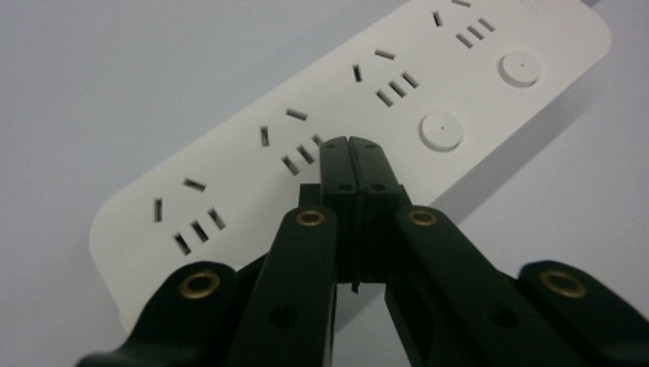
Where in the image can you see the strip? (231, 175)
